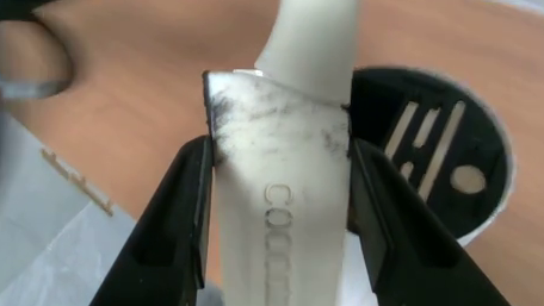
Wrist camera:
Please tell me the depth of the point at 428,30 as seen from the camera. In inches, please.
approx. 25.3 inches
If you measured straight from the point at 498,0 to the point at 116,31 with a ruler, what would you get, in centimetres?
approx. 64.6 centimetres
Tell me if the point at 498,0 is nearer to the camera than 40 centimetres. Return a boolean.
false
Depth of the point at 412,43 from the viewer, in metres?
approx. 0.627 metres
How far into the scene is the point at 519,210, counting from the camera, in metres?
approx. 0.458 metres
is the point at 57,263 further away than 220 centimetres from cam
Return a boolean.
false
